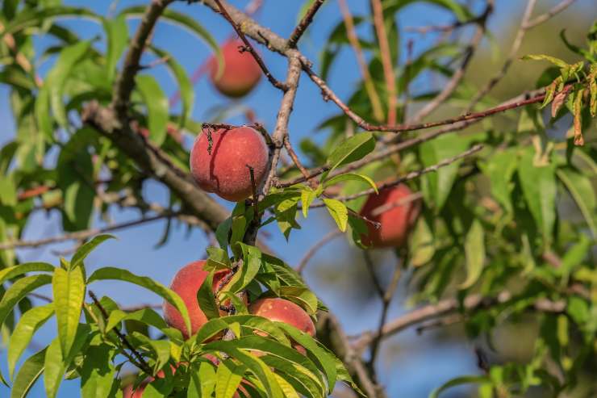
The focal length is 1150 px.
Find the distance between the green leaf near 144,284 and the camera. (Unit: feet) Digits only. 2.7
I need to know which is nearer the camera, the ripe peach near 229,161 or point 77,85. ripe peach near 229,161
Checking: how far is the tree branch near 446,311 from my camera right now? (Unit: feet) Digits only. 5.4
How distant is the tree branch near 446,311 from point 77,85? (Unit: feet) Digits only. 2.0
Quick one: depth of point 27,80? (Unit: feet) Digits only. 5.1
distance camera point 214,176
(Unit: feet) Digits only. 3.0
